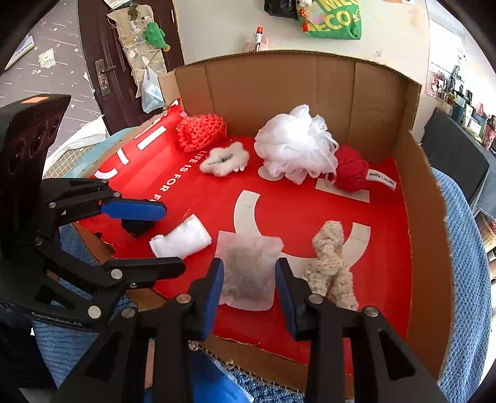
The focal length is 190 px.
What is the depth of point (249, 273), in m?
0.135
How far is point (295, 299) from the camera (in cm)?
7.8
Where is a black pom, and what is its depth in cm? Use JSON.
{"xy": [136, 226], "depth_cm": 16.6}
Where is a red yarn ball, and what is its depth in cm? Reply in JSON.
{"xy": [352, 170], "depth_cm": 17.2}
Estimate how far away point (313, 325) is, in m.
0.065
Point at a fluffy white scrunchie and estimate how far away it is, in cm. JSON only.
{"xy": [225, 158], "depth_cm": 23.5}
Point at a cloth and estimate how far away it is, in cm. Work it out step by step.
Position in the image: (183, 237)
Opposite edges: (173, 229), (188, 256)
Size in the image = √((188 - 173)² + (256 - 229)²) = 31 px
Physical size ≈ 2.5 cm
Distance = focal length × physical size / size in the image = 190 × 2.5 / 31 = 15.3 cm
